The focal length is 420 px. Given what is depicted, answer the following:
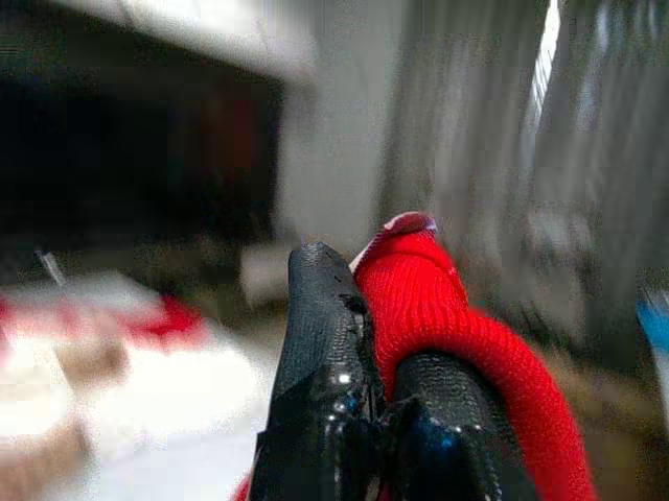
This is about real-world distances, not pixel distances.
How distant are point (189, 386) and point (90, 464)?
225 mm

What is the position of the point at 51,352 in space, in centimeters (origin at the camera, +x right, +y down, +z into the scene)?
(-46.7, 17.6, 70.0)

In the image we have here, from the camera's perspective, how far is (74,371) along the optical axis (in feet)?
2.243

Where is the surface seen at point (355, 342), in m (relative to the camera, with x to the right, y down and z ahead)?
(0.003, 0.014, 0.062)

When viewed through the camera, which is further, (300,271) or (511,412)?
(300,271)

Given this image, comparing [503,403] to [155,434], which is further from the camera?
[155,434]

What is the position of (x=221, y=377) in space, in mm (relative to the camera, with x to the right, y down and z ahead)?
(-227, 265, 852)

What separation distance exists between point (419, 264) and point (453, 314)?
0.103ft

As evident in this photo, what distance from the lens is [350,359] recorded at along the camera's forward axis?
0.059 meters

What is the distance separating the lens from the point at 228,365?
2.911 ft

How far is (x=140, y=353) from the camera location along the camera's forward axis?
0.838 m

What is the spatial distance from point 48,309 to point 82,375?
1.087ft

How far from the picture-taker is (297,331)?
0.218ft

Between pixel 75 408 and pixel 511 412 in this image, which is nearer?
pixel 511 412

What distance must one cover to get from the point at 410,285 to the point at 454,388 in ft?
0.090

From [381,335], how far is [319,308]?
0.43 inches

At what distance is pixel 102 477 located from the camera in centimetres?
59.4

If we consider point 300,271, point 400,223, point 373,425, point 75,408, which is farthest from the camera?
point 75,408

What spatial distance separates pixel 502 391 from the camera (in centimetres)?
6.3

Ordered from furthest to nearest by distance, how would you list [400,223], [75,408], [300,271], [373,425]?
[75,408], [400,223], [300,271], [373,425]

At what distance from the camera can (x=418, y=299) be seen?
0.076 m

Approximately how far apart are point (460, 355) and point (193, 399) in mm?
799

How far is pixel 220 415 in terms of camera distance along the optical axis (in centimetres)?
74.8
